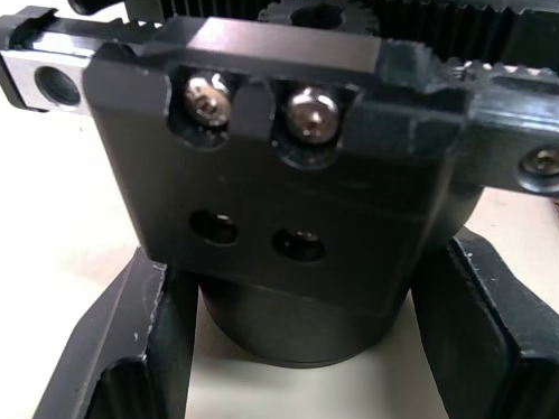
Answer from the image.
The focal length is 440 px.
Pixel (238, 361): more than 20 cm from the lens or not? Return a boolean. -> false
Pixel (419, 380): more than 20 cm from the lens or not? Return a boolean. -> false
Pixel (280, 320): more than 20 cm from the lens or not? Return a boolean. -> false
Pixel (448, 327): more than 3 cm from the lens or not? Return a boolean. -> true
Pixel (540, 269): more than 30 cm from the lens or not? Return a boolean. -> false
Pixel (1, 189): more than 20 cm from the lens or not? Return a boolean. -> false
